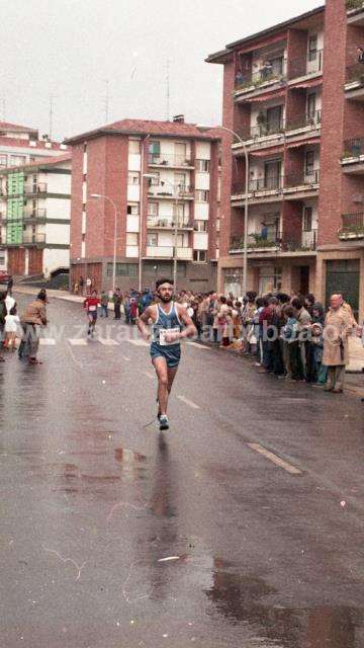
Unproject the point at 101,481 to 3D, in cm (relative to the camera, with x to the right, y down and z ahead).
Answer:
(-72, 141, 903)

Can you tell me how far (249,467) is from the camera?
33.0 feet

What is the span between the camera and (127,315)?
52219 millimetres

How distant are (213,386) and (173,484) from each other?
35.9 ft

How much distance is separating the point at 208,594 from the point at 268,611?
39 centimetres

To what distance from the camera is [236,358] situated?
29.3 metres

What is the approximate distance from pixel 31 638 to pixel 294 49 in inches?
2089

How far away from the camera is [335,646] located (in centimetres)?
480

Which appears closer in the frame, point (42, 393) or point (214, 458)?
point (214, 458)

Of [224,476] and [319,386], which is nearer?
[224,476]

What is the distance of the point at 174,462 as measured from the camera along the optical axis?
33.6 feet

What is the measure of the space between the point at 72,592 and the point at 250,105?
56.7 m

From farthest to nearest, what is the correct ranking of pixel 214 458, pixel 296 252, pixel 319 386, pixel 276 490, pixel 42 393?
pixel 296 252 > pixel 319 386 > pixel 42 393 > pixel 214 458 > pixel 276 490

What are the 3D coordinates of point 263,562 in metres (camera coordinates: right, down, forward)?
(0.51, 1.50, 6.36)

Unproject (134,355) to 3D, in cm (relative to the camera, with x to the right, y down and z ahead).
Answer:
(-133, 90, 2848)

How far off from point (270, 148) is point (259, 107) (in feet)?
12.6

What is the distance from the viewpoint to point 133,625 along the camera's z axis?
16.5 feet

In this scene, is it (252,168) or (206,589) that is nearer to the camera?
(206,589)

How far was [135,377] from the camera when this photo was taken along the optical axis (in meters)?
21.1

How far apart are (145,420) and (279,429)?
186 centimetres

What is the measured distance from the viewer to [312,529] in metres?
7.35

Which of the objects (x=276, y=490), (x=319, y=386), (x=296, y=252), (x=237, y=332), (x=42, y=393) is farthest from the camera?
(x=296, y=252)

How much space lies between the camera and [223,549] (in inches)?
262
